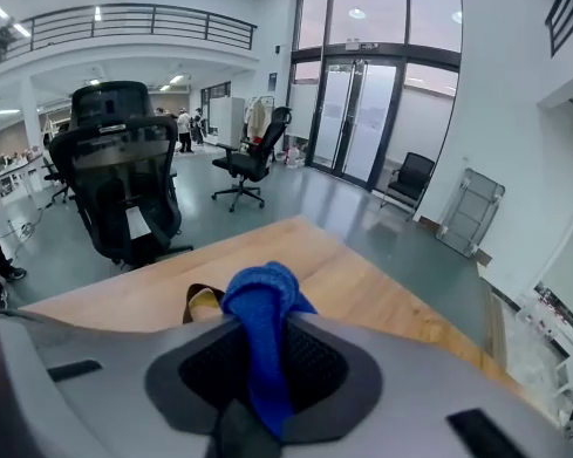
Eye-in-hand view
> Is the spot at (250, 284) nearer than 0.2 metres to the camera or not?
Yes.
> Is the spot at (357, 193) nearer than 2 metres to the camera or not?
No.
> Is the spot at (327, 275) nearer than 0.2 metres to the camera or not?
No.
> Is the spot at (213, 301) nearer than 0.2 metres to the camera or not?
No.
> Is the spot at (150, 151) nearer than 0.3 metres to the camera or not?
No.
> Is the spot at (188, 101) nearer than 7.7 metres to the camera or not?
Yes.
